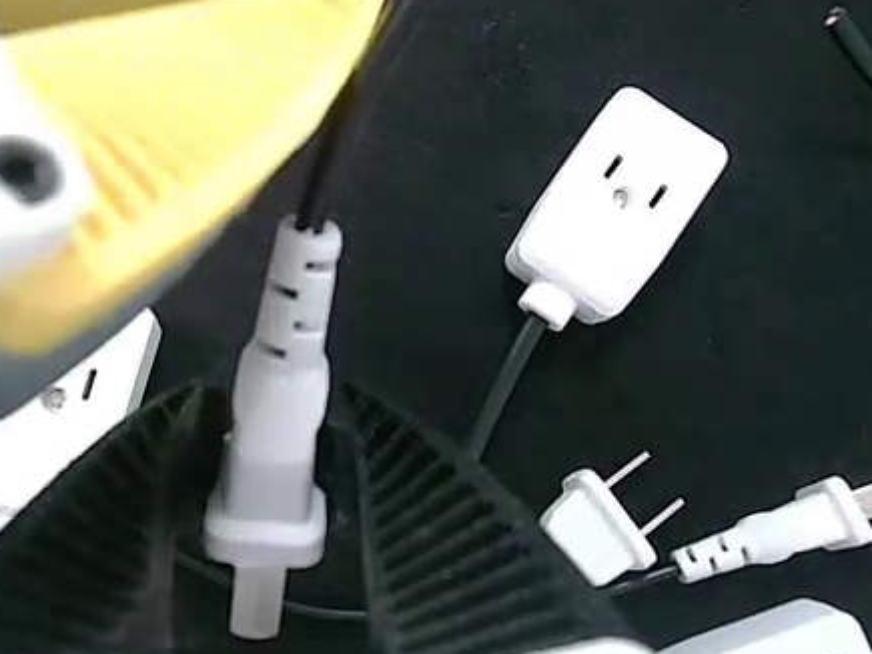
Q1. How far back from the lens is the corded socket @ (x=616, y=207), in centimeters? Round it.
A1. 20 centimeters from the camera.

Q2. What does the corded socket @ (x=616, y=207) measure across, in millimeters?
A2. Probably around 29 millimeters.

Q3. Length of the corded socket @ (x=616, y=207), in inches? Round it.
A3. It's 2 inches long.

